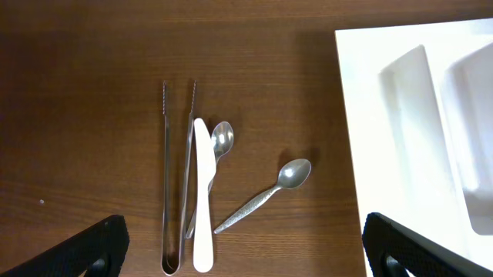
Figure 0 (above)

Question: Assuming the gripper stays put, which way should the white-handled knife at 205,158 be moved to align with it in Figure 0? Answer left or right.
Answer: right

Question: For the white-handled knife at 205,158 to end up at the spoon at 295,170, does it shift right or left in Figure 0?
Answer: right

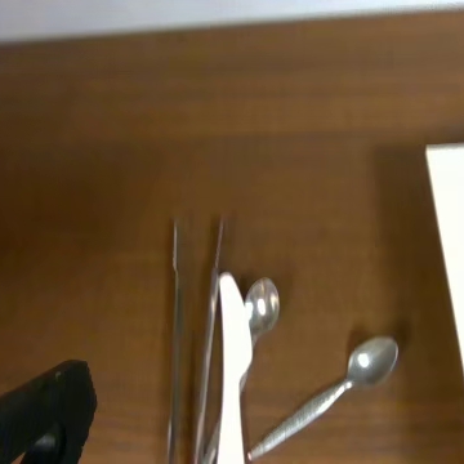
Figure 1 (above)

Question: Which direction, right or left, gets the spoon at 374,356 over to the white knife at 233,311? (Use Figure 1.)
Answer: left

